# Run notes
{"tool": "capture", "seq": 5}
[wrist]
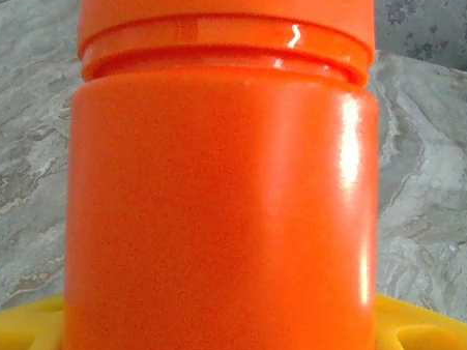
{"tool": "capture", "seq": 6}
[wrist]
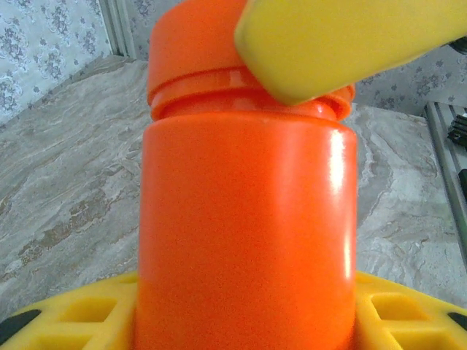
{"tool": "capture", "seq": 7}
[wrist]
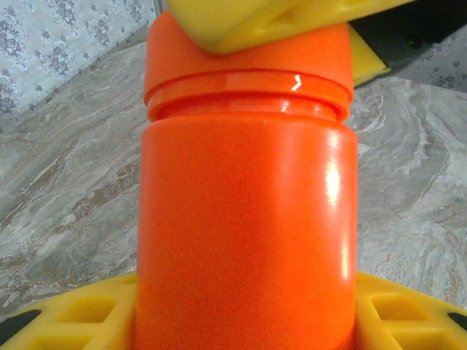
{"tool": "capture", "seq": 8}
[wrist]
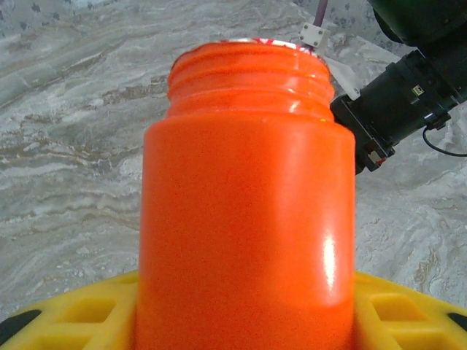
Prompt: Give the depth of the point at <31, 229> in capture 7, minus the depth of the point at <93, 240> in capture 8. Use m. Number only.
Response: 0.065

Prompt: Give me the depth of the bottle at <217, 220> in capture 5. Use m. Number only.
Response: 0.050

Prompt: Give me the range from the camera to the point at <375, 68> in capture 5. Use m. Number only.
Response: 0.575

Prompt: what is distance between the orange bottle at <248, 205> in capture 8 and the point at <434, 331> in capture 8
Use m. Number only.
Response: 0.044

